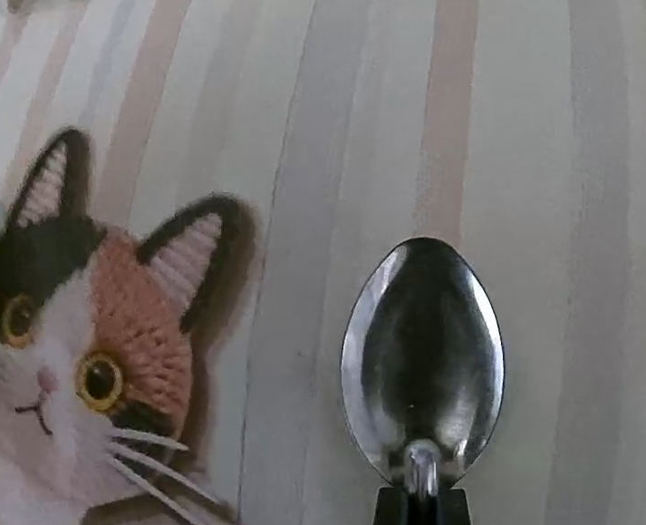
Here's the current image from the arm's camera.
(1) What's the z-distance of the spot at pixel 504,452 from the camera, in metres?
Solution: I'd say 0.094 m.
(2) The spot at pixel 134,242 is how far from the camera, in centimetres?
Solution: Approximately 12.0 cm.
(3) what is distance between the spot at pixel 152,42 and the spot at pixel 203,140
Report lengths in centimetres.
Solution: 3.7 cm or so.
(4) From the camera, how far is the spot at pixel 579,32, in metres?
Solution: About 0.112 m from the camera.
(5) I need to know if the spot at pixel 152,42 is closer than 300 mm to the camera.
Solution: yes
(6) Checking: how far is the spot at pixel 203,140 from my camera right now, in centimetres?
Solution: The depth is 12.1 cm.
